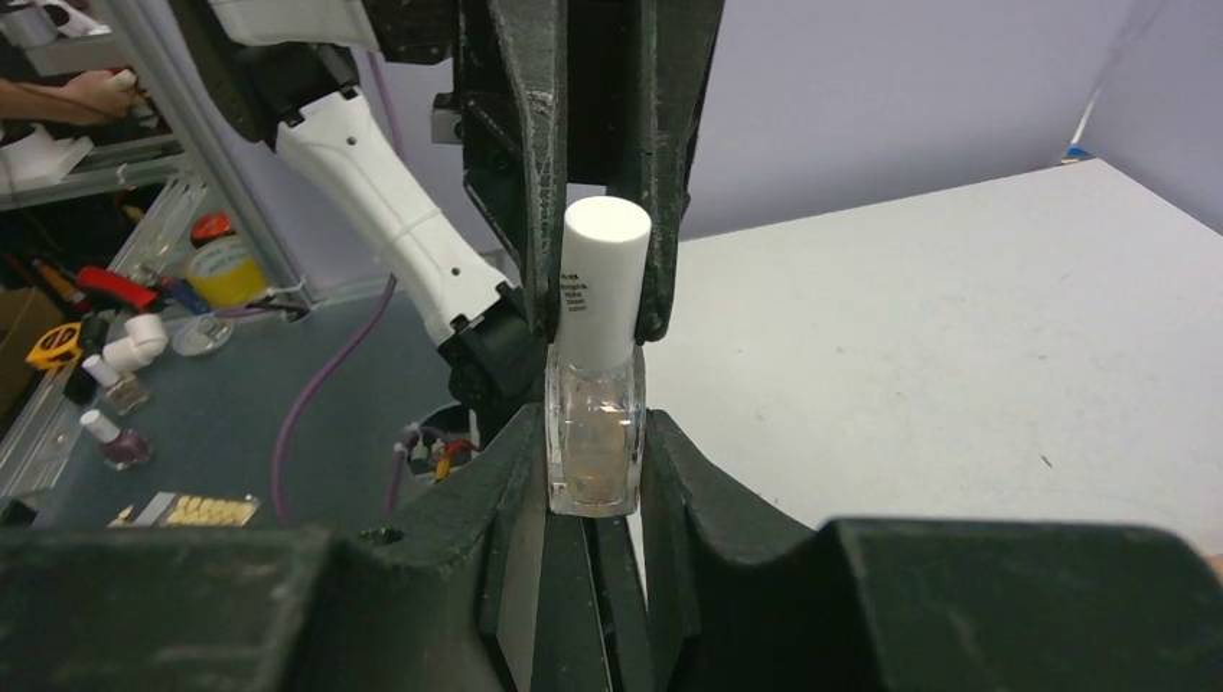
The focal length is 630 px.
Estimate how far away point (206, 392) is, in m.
0.68
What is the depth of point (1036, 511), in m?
0.48
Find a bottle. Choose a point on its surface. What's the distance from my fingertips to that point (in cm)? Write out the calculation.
Where the fingertips would meet: pixel (594, 422), depth ~ 14.9 cm
Bottle: pixel (124, 450), depth ~ 59.7 cm
Ahead = object depth - fingertip depth = 59.7 - 14.9 = 44.8 cm
Right of the fingertips ~ -46.3 cm
Down from the fingertips ~ 8.4 cm
Distance = sqrt(ahead**2 + right**2 + down**2) = sqrt(44.8**2 + (-46.3)**2 + 8.4**2) = 65.0 cm
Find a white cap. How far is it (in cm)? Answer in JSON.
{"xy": [605, 245], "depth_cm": 10.5}
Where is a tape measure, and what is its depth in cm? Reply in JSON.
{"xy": [56, 349], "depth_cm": 73.7}
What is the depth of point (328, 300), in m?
0.77
